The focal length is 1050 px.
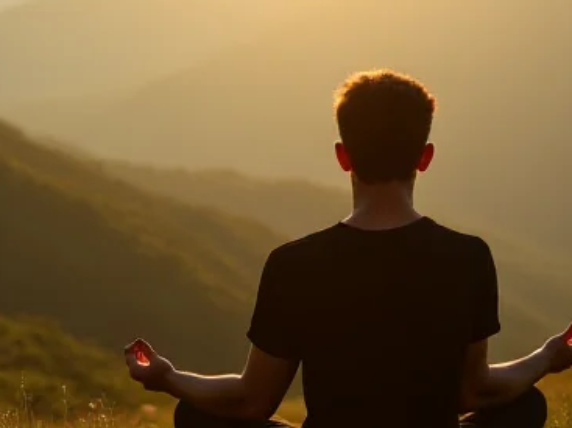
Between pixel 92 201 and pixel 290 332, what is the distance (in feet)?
156

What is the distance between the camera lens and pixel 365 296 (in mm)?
4557

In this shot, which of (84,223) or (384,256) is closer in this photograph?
(384,256)

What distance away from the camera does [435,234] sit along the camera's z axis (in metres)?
4.54

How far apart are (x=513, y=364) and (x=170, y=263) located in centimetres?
4500

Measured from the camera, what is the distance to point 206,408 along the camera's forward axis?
5.18 m

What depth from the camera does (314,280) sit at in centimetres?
458

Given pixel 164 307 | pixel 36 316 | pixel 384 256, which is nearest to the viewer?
pixel 384 256

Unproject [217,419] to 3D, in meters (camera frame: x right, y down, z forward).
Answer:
(-0.35, 1.04, 5.40)

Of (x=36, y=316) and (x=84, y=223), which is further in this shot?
(x=84, y=223)

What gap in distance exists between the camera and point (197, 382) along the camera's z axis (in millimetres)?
5085

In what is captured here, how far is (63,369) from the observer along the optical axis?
32951mm

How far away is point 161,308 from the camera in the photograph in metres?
46.3

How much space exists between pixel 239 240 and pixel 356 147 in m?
66.6

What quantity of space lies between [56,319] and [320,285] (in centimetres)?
3786

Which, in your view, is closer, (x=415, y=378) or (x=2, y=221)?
(x=415, y=378)

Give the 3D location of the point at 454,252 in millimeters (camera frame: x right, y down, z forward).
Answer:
(726, 166, 4543)

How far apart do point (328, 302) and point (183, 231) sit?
56.7 metres

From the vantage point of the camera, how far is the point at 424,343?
4595 millimetres

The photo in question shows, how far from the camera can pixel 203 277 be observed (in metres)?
51.3

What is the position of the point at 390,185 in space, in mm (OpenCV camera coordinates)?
(448, -121, 4496)

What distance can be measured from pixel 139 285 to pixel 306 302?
1677 inches

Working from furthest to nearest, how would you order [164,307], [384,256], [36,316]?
[164,307] → [36,316] → [384,256]
